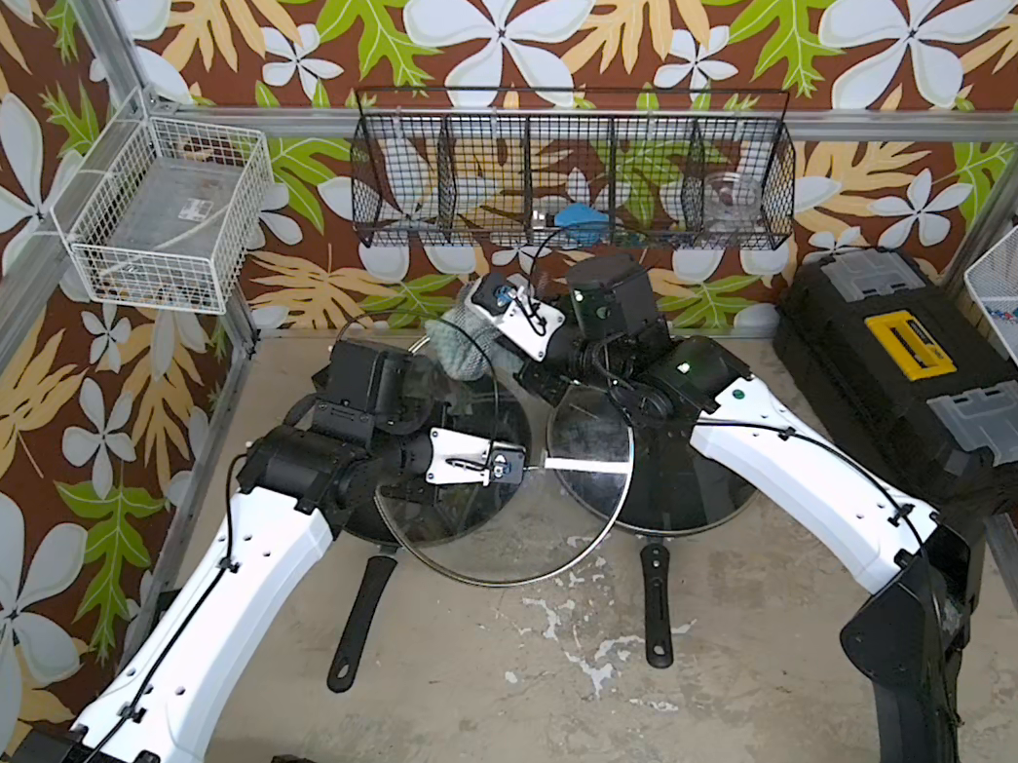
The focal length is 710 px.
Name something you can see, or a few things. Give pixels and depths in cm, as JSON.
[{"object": "black wire basket", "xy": [506, 166], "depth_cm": 101.2}, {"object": "black toolbox yellow latch", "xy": [902, 366], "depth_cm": 95.0}]
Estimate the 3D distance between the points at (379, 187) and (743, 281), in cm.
60.6
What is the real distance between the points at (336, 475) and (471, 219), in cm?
69.0
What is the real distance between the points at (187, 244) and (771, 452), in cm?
70.6
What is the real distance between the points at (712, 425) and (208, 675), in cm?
38.3
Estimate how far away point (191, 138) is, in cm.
93.7
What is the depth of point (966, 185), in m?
1.047
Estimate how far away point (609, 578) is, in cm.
94.9
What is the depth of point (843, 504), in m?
0.512
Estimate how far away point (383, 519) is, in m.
0.815
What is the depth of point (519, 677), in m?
0.867
